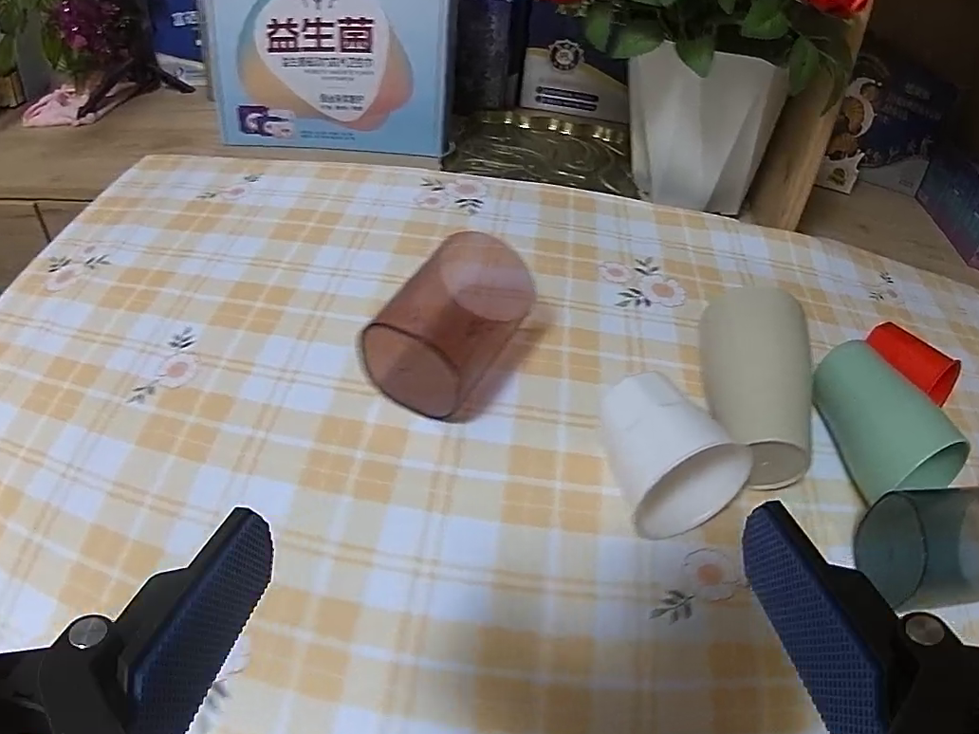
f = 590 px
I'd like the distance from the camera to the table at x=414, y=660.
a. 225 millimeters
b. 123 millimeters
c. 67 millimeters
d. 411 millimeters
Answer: a
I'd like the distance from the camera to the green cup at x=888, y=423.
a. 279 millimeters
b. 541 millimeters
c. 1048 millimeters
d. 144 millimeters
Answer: a
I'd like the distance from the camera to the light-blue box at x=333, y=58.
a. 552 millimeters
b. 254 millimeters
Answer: a
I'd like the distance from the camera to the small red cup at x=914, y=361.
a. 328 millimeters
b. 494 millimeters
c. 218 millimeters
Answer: a
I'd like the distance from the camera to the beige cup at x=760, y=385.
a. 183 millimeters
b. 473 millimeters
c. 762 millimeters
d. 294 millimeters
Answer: d
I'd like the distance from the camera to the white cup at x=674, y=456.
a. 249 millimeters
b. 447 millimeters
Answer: a
